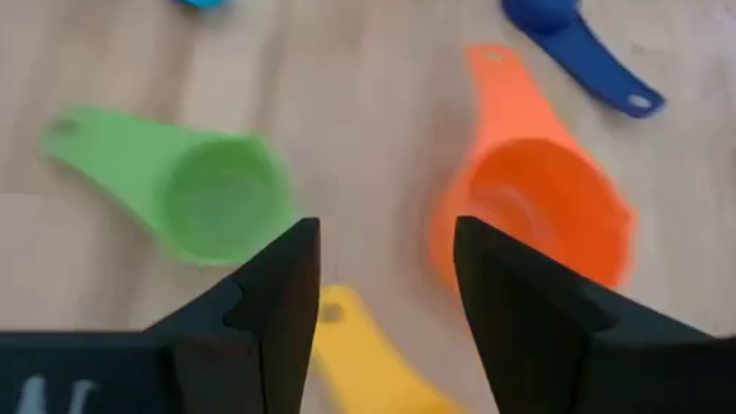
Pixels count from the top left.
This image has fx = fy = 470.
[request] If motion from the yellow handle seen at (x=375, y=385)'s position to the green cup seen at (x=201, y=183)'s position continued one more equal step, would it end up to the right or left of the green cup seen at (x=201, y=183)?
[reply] left
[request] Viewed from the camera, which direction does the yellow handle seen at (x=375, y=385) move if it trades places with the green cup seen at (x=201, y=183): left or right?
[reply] left
